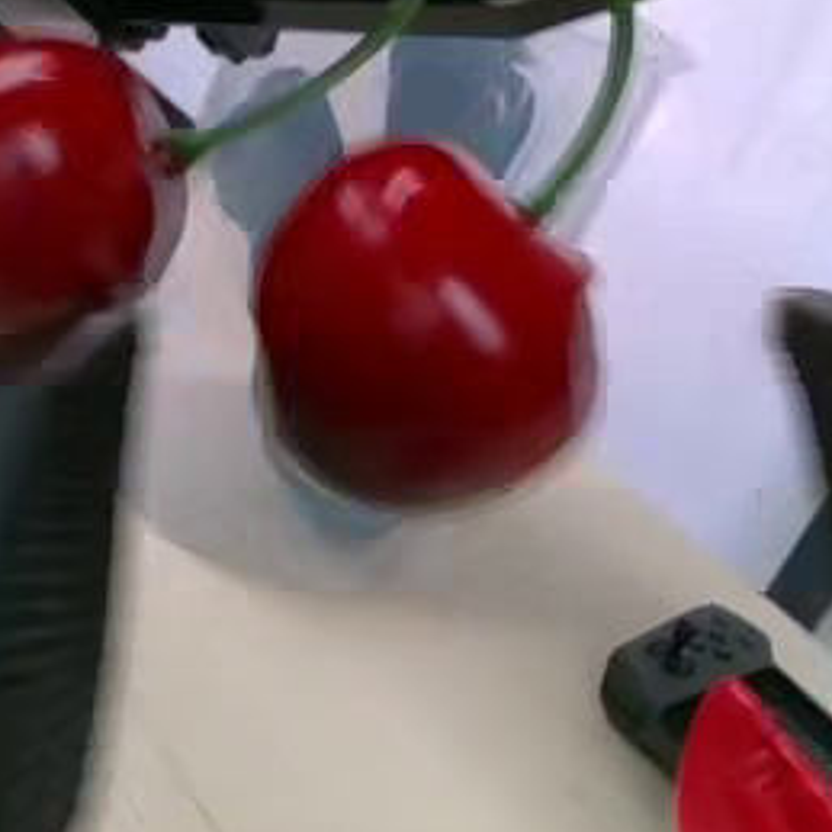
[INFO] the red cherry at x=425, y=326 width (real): 28 mm
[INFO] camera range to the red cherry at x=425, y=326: 94 mm
